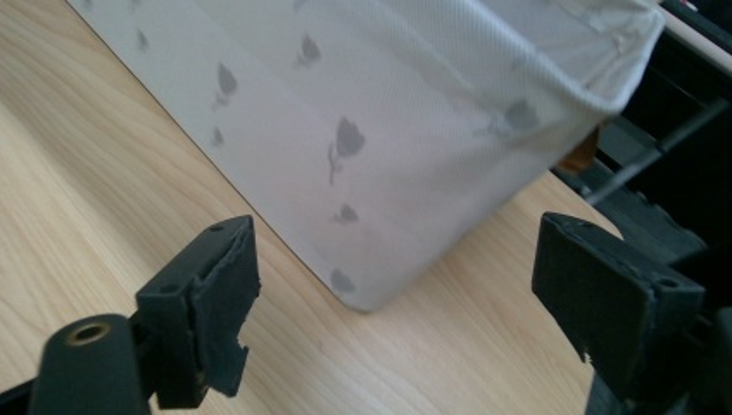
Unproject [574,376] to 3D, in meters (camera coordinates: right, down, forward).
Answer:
(0.168, 0.134, 0.298)

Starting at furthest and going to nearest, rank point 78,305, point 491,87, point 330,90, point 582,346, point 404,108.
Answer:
point 78,305
point 330,90
point 404,108
point 491,87
point 582,346

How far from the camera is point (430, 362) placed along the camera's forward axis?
259 millimetres

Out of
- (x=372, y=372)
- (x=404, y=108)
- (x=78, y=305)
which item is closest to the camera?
(x=404, y=108)

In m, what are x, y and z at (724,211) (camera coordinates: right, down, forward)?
(1.681, 0.015, 1.740)

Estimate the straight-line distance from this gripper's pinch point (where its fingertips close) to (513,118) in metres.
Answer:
0.06

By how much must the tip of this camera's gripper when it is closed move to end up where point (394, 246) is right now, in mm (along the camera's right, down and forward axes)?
(7, 12, 90)

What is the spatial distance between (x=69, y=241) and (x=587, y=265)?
0.856ft

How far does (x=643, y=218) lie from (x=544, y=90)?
7.393 feet

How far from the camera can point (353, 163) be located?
0.19m

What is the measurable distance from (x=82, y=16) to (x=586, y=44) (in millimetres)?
443

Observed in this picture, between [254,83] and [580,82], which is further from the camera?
[580,82]

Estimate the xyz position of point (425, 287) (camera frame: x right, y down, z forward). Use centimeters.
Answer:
(4.8, 6.2, 29.3)

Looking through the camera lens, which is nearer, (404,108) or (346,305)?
(404,108)

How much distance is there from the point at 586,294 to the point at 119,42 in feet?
1.15

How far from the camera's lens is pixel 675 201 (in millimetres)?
1854

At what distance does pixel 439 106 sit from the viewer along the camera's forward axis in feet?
0.48

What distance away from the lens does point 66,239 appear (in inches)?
8.58

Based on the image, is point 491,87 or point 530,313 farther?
point 530,313

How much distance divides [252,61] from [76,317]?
16.6cm

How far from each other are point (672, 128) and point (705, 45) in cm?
44.7

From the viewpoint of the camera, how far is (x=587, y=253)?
75 millimetres

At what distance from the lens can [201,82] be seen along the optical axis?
0.797 ft

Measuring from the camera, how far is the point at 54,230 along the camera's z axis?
0.22 meters

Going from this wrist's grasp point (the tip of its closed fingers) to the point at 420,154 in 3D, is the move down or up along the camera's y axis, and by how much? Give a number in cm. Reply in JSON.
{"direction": "up", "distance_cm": 3.2}

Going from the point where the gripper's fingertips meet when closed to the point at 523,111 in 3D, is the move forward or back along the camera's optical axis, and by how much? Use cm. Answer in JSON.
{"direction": "forward", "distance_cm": 1.8}

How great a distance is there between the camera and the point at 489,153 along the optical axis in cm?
14.6
